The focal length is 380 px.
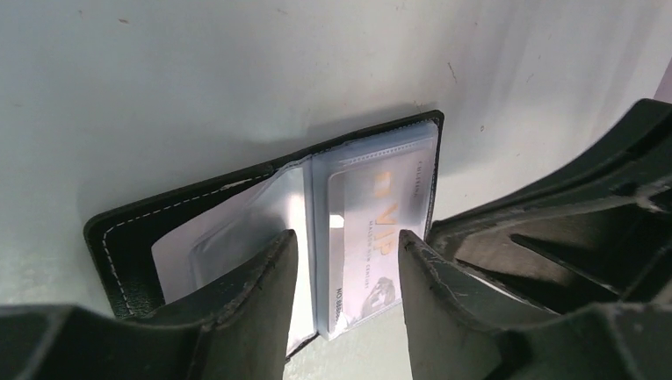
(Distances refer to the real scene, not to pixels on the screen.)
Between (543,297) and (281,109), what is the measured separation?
143 millimetres

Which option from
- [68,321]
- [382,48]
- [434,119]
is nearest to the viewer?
[68,321]

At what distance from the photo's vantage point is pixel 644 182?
0.140 meters

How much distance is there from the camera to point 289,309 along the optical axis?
4.82 inches

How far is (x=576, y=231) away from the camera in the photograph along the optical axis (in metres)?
0.158

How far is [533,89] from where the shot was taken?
26.4 cm

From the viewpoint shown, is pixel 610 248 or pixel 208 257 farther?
pixel 610 248

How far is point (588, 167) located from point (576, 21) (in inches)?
6.66

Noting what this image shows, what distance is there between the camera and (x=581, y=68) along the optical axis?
0.311 m

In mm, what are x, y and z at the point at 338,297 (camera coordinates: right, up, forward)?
(1, -49, 173)

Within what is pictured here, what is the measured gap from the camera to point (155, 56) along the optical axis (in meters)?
0.102

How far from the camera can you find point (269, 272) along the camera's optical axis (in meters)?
0.100

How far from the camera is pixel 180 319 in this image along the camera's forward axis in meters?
0.067

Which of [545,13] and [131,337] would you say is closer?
[131,337]

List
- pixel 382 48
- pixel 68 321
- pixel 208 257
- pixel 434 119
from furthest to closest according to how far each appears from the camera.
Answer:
pixel 434 119 > pixel 382 48 > pixel 208 257 > pixel 68 321

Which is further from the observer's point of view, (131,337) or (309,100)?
(309,100)

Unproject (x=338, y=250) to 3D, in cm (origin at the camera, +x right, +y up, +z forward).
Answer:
(0.1, -2.6, 16.1)

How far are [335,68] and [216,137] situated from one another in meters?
0.052

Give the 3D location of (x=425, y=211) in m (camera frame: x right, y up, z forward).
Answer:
(0.047, -0.011, 0.194)

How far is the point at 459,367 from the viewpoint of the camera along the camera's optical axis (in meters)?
0.061

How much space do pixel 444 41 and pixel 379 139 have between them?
61 millimetres

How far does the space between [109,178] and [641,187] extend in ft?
0.602

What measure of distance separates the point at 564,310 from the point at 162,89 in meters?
0.185
